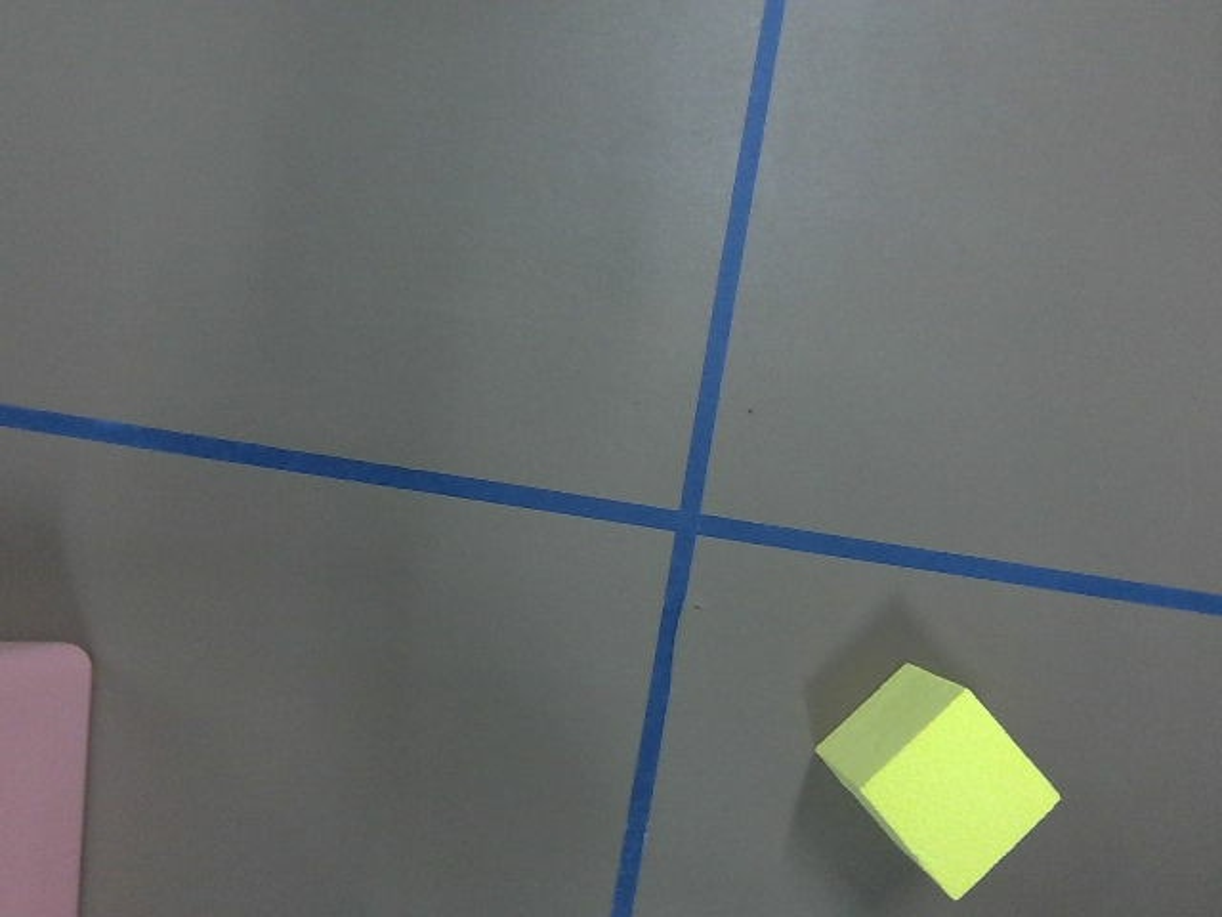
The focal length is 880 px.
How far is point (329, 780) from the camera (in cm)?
39.3
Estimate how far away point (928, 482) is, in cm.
42.2
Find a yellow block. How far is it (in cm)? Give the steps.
Location: (923, 755)
Endpoints: (882, 827), (996, 720)
Span in pixels = sqrt((996 - 882)^2 + (827 - 720)^2) = 156 px
True span: about 6.3 cm
Distance from the camera = focal length * true span / span in pixels = 880 * 6.3 / 156 = 35.5 cm
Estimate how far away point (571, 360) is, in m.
0.41
